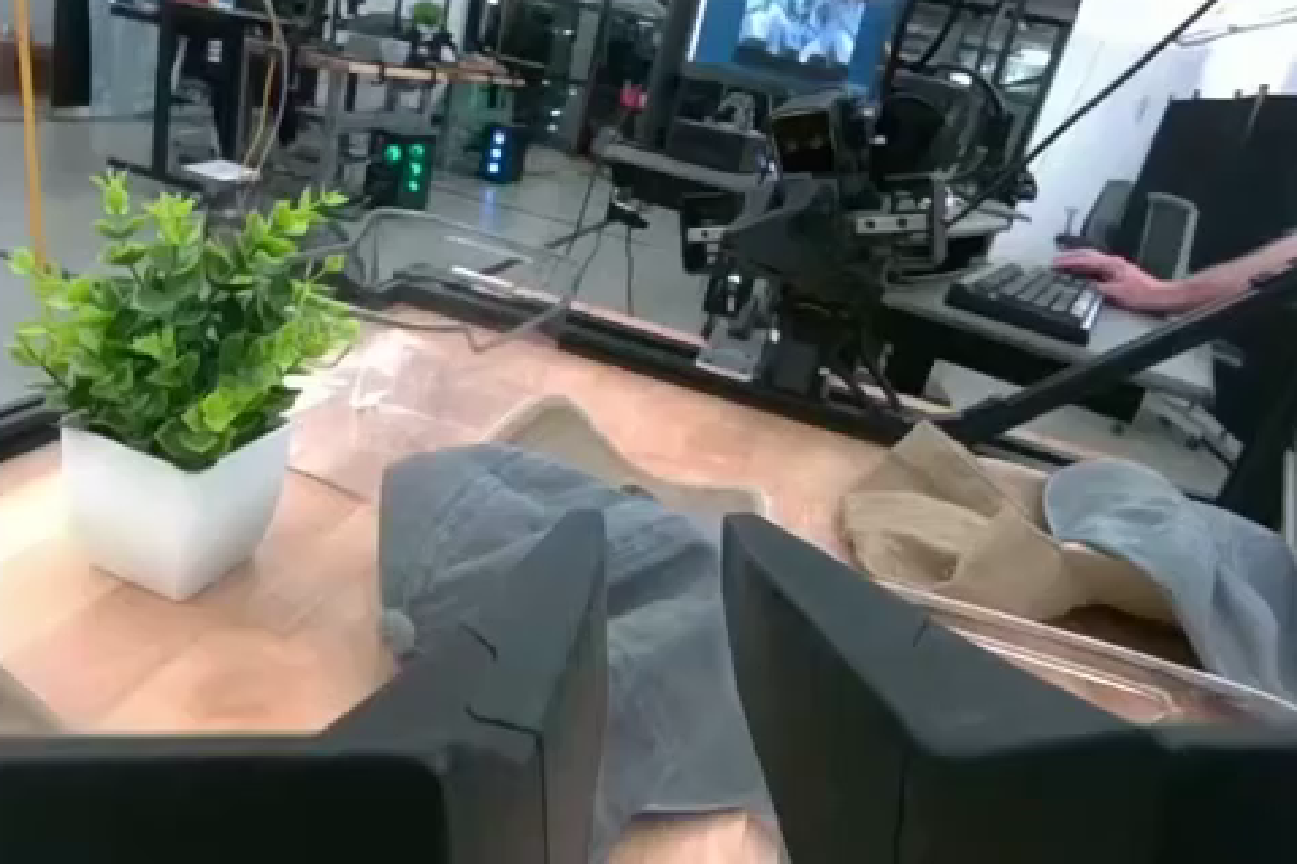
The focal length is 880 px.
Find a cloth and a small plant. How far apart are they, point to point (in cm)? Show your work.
Cloth: pixel (472, 502), depth: about 34.0 cm
Small plant: pixel (171, 339), depth: about 32.3 cm
Offset in the image plane: about 12.6 cm
Depth offset = 34.0 - 32.3 = 1.7 cm
Total distance = sqrt(offset in the image plane^2 + depth offset^2) = sqrt(12.6^2 + 1.7^2) = 12.7 cm
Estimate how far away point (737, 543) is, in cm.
9.7
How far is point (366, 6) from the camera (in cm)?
526.1
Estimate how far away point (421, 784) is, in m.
0.035
